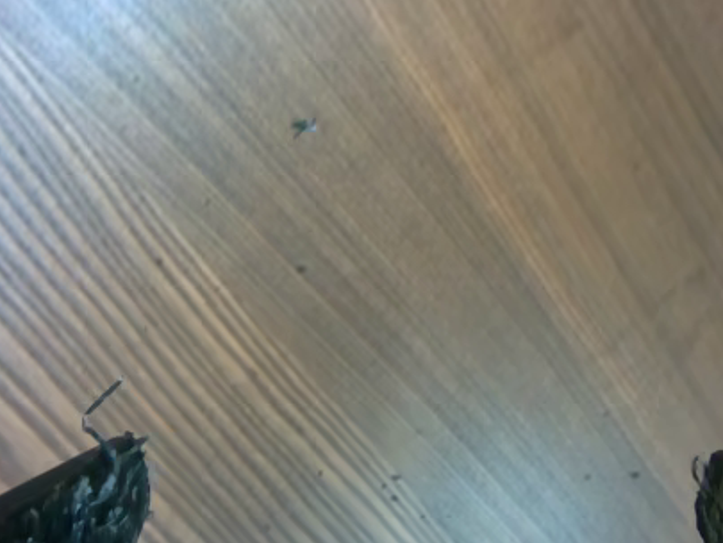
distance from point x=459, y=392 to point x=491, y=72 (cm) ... 17
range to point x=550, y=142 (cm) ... 30
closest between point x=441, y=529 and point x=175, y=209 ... point x=175, y=209
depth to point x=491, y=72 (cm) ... 28
